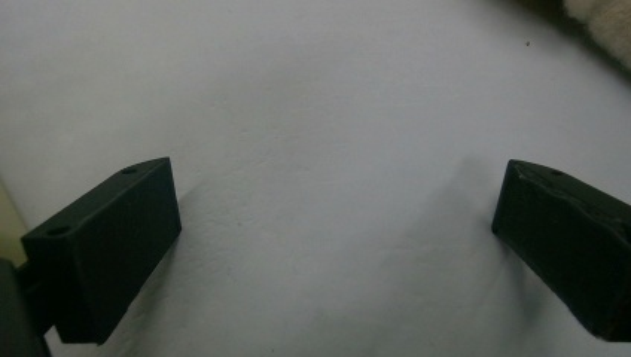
The depth at the glove at 603,23 is 12.3 cm.
The depth at pixel 601,31 is 12.5 cm.
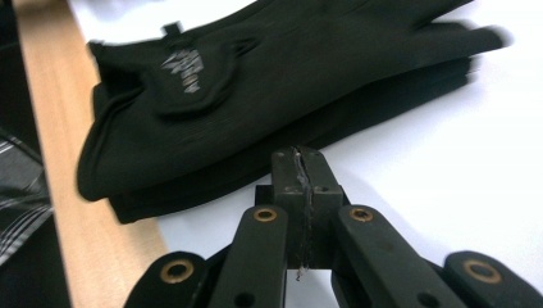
The depth at pixel 115,249 is 13.2 cm.
The depth at pixel 535,125 is 13.8 cm.
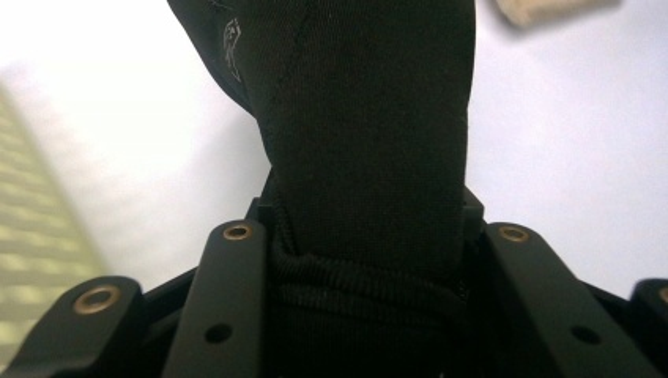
The depth at the black glove at 371,118 is 7.1 cm.
The depth at pixel 512,129 is 18.3 cm.
